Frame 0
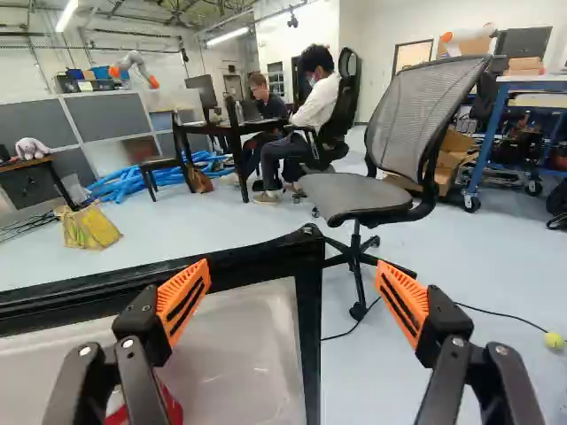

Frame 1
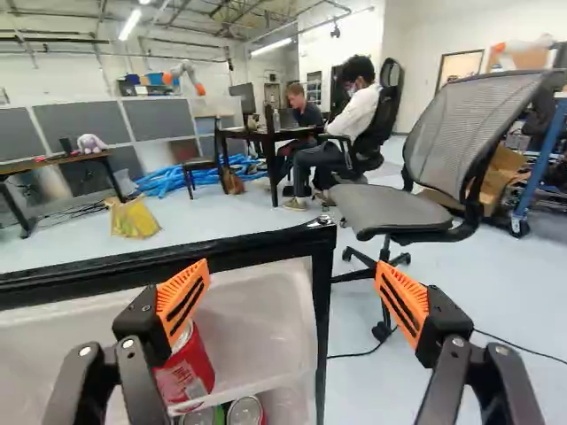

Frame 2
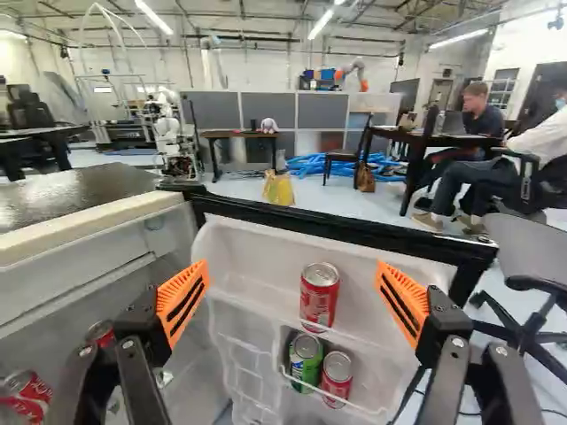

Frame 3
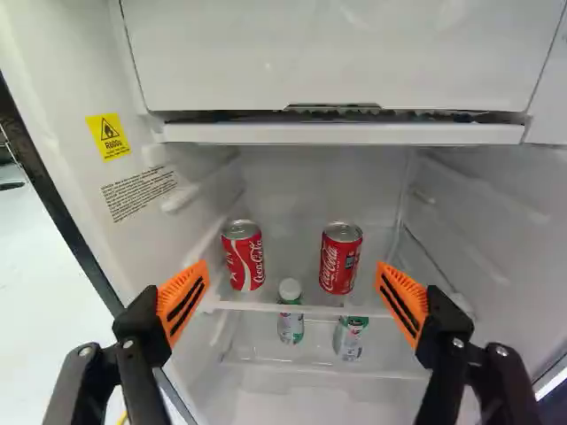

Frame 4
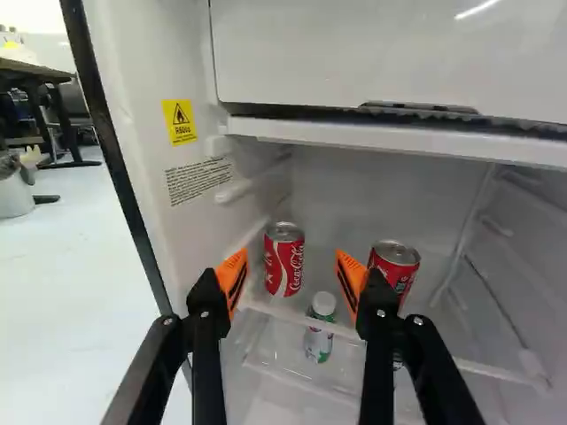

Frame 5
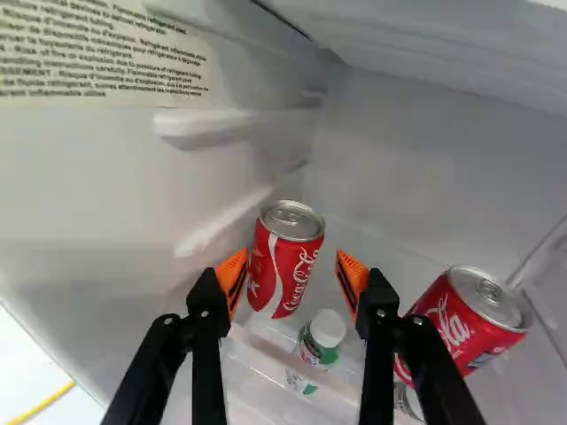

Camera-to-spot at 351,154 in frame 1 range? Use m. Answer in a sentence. The spot at 351,154 in frame 1 lies at roughly 1.63m from the camera.
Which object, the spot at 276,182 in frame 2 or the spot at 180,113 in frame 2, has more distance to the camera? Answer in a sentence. Between the spot at 276,182 in frame 2 and the spot at 180,113 in frame 2, the greater distance from the camera belongs to the spot at 180,113 in frame 2.
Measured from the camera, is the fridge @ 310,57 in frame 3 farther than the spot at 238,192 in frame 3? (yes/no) No
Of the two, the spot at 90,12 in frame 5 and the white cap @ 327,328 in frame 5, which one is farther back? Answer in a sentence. Of the spot at 90,12 in frame 5 and the white cap @ 327,328 in frame 5, the more remote from the camera is the white cap @ 327,328 in frame 5.
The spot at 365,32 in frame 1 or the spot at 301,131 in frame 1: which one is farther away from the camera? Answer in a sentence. Of the spot at 365,32 in frame 1 and the spot at 301,131 in frame 1, the one sitting further away is the spot at 365,32 in frame 1.
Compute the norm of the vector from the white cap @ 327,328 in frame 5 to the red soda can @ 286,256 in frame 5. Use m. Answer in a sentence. As the crow flies, the white cap @ 327,328 in frame 5 to the red soda can @ 286,256 in frame 5 is 0.14m.
